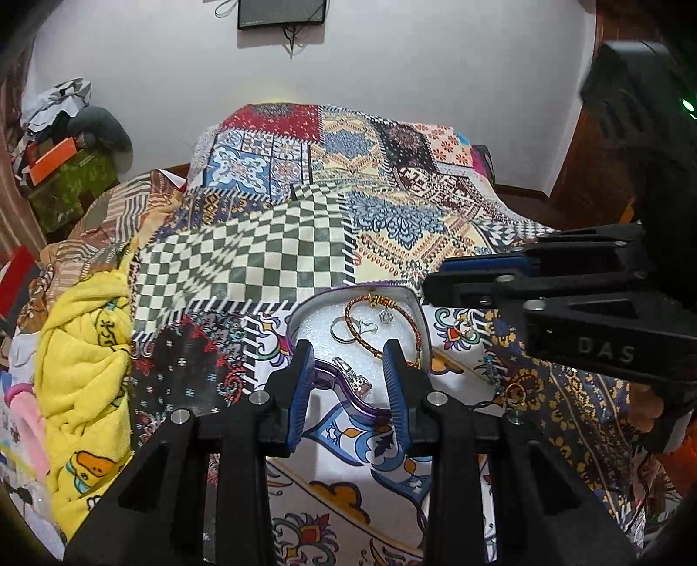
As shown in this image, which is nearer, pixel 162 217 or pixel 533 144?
pixel 162 217

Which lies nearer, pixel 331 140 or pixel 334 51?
pixel 331 140

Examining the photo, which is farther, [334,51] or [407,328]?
[334,51]

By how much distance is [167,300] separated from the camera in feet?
0.76

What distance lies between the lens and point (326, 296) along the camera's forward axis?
196mm

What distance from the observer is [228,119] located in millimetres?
508

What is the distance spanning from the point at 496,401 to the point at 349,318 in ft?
0.45

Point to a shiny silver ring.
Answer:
(340,329)

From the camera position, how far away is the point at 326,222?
0.26 metres

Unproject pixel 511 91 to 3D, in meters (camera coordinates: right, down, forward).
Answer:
(1.020, -1.192, 1.138)

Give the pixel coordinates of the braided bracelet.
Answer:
[384,331]

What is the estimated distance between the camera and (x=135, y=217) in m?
0.60

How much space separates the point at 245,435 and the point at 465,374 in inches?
7.15

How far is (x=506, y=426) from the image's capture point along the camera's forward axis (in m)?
0.06

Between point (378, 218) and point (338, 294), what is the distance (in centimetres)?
10.8

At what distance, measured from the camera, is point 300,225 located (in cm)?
24.9

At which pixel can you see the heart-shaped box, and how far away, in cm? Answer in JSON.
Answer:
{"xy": [305, 311], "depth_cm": 18.6}

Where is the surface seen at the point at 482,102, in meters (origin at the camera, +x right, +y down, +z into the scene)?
(0.805, -1.081, 1.208)

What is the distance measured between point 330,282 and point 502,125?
1819mm

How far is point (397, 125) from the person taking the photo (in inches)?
26.53

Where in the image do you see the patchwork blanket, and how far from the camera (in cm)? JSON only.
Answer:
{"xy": [270, 248], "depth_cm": 22.6}
